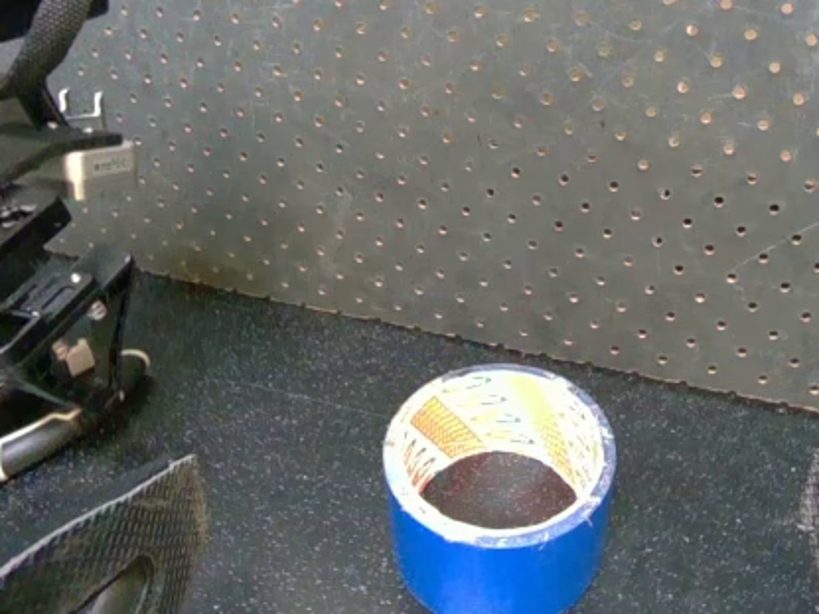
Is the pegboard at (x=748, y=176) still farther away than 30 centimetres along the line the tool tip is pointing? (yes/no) no
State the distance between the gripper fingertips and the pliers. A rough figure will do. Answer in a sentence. Distance is 32 centimetres.
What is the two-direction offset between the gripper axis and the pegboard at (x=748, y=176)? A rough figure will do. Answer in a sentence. Go 11 centimetres to the right and 4 centimetres down.
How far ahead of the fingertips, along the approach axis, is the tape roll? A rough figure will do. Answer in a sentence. I'd say 14 centimetres.
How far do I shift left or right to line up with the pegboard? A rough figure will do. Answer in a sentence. I'd say 11 centimetres to the right.
